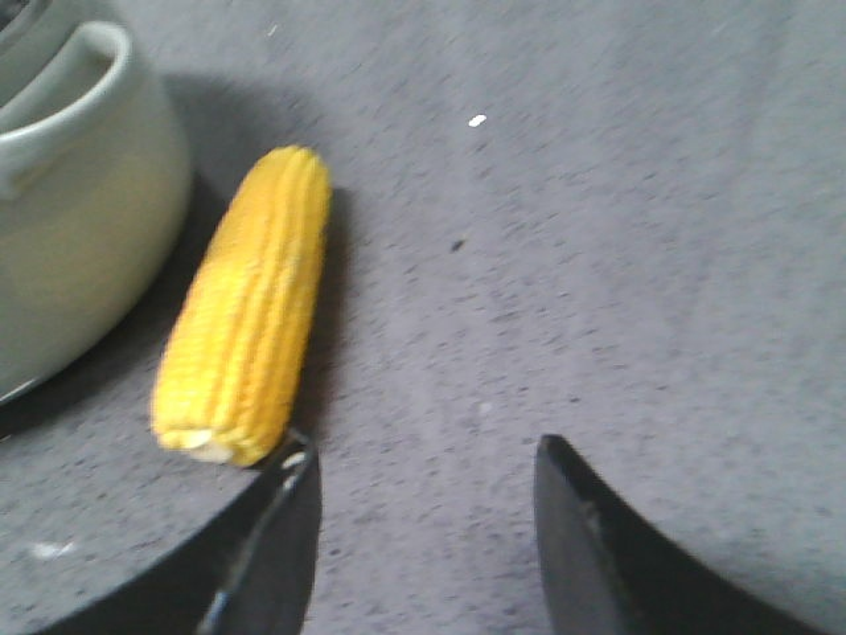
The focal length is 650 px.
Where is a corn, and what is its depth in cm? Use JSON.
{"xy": [228, 377], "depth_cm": 22.9}
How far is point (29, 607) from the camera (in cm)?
23.0
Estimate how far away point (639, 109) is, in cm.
35.7
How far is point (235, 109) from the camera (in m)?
0.39
